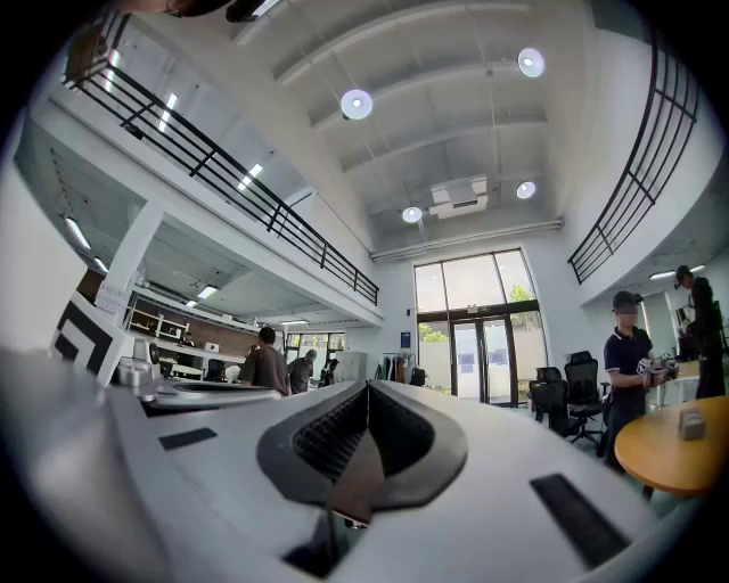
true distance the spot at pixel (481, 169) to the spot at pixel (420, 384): 5.892 m
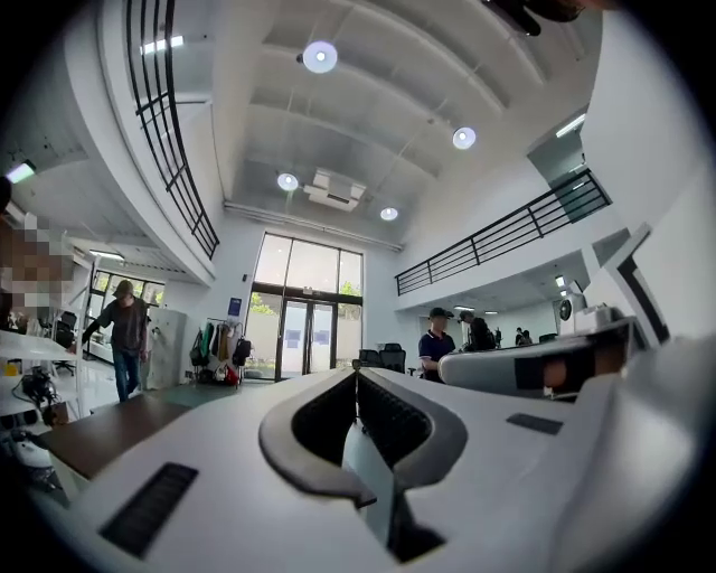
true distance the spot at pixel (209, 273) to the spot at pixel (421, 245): 6.072 m
